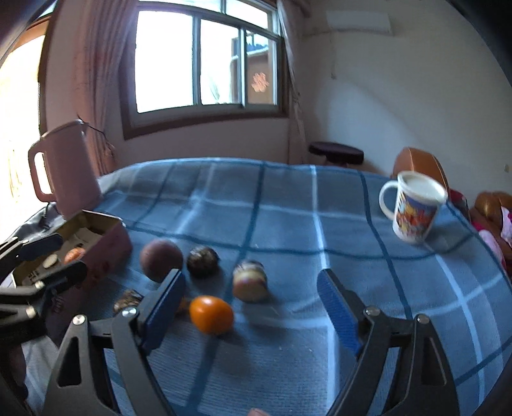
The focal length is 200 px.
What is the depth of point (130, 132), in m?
0.951
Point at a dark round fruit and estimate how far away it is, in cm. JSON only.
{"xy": [203, 260], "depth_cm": 20.8}
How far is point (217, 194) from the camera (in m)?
0.366
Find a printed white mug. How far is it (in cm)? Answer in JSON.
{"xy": [413, 208], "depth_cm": 21.9}
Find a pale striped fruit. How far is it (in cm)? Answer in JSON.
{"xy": [250, 280], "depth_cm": 17.6}
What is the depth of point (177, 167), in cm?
41.5
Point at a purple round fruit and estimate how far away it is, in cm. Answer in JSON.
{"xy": [160, 259], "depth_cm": 18.0}
